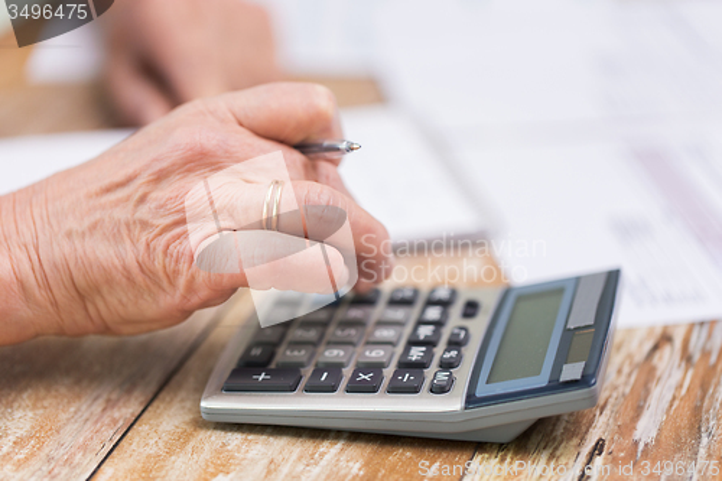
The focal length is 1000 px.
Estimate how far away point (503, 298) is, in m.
0.341
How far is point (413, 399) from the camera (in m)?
0.291
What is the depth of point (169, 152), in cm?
31.9
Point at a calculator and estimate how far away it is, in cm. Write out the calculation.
Pixel: (420, 360)
Opposite edges: (210, 380), (611, 340)
Size in the image = sqrt((611 - 210)^2 + (380 - 340)^2) = 403 px
Physical size: about 12.4 cm
Depth = focal length * physical size / size in the image = 1000 * 12.4 / 403 = 30.8 cm
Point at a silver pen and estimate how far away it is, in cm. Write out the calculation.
Pixel: (327, 148)
Opposite edges: (293, 148), (360, 146)
Size in the image = sqrt((360 - 293)^2 + (148 - 146)^2) = 67 px
Physical size: about 2.3 cm
Depth = focal length * physical size / size in the image = 1000 * 2.3 / 67 = 34.3 cm
